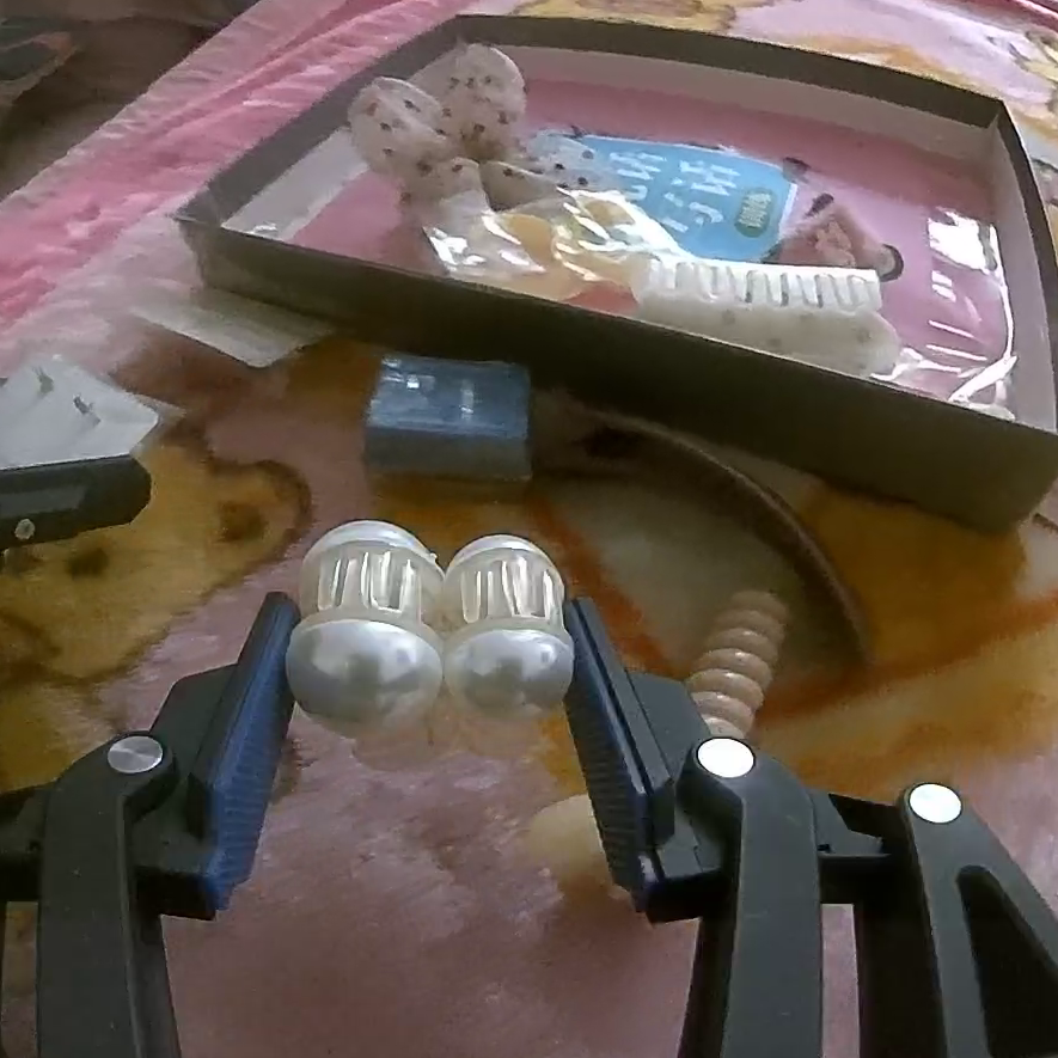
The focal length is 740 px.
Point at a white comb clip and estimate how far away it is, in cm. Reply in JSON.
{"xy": [809, 315], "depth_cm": 16.9}
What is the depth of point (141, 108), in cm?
46.2
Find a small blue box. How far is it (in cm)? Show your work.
Position in the image: (438, 417)
Edge pixels: (367, 412), (528, 424)
Size in the image = √((528 - 367)² + (424 - 412)²) = 161 px
Physical size ≈ 4.1 cm
Depth = focal length · physical size / size in the image = 740 · 4.1 / 161 = 18.8 cm
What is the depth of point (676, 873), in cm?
6.0
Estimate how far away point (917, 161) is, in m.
0.27
